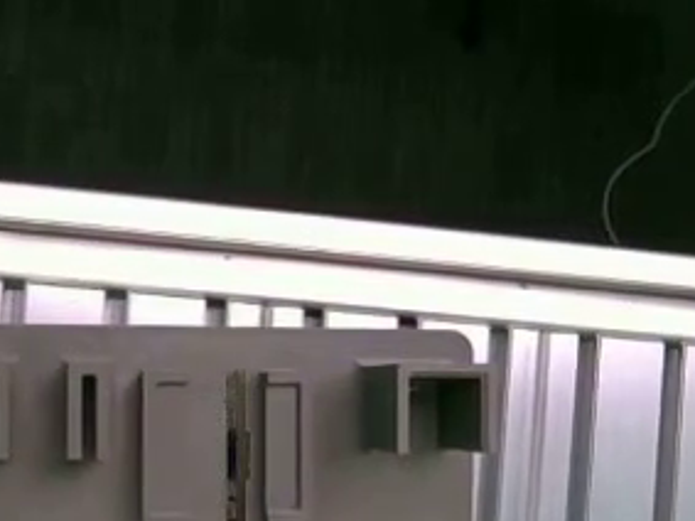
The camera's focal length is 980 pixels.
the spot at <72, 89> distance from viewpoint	117.4 cm
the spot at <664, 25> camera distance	146.5 cm
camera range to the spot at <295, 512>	36.3 cm
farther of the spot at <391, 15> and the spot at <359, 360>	The spot at <391, 15>
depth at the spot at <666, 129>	144.1 cm
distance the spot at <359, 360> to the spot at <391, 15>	99.8 cm
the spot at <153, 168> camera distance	119.3 cm
